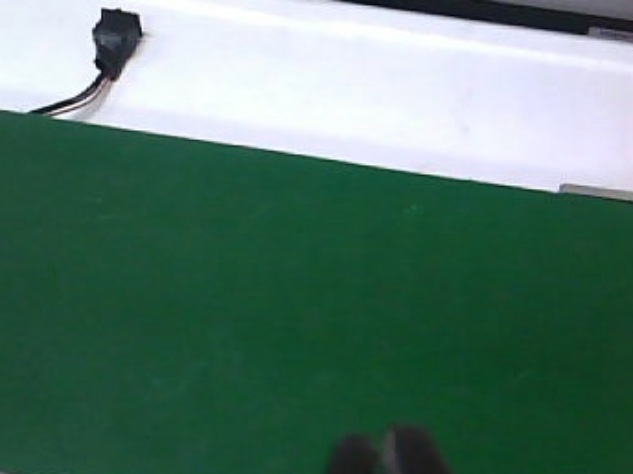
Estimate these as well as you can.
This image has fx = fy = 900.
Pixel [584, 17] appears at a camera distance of 51.6 centimeters.
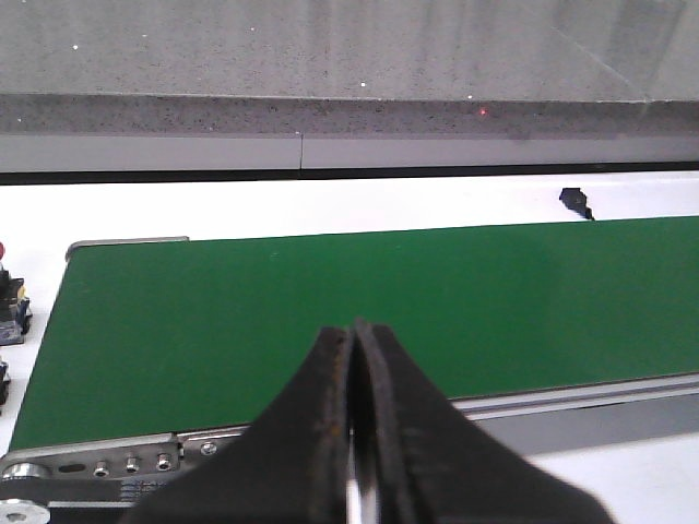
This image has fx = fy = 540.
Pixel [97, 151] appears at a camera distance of 53.5 centimeters.
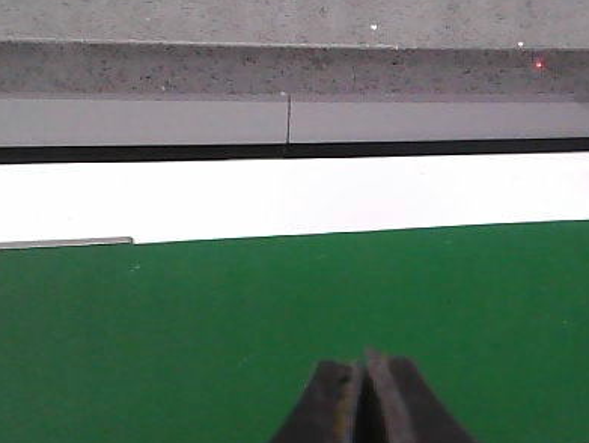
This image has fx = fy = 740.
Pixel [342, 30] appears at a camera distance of 56.0 centimeters.
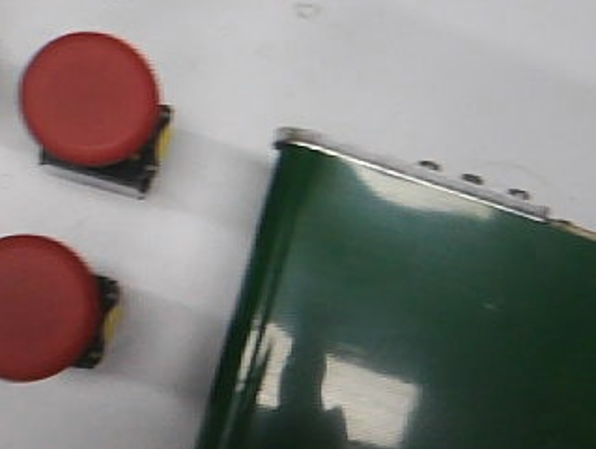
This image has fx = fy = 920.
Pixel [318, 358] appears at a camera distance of 25.8 centimeters.
